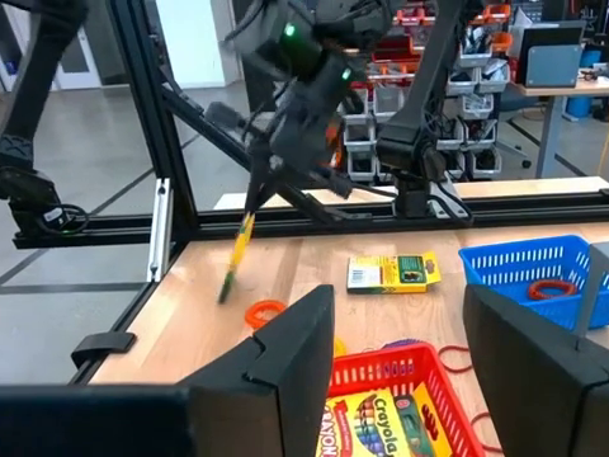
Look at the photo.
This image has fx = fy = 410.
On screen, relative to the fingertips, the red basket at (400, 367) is lower.
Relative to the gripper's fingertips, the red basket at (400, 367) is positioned 1.0 inches right, 7.1 inches down and 7.7 inches forward.
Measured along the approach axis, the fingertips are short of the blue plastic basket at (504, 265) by 14.0 inches.
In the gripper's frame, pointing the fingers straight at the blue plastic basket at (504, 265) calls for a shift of 6.5 inches right and 6.3 inches down.
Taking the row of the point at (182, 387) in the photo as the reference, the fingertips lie above it.
